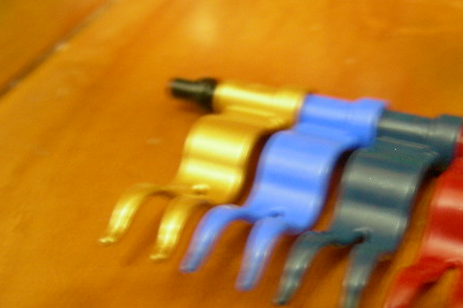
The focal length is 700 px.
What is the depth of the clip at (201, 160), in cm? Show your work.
Edges: (238, 83), (160, 260)
Real size ≈ 2.4 cm
Size in the image = √((238 − 160)² + (260 − 83)²) = 193 px
Depth = focal length × real size / size in the image = 700 × 2.4 / 193 = 8.7 cm
